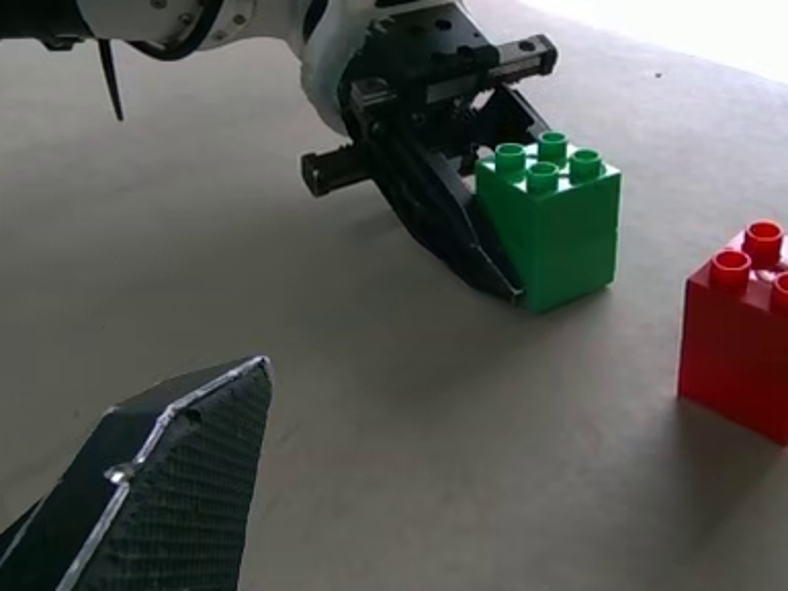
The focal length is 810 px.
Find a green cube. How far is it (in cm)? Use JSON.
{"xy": [547, 193], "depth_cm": 22.3}
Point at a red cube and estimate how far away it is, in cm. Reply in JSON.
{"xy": [774, 299], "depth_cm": 17.9}
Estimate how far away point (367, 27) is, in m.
0.265
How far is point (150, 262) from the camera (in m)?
0.277
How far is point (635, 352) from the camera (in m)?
0.221
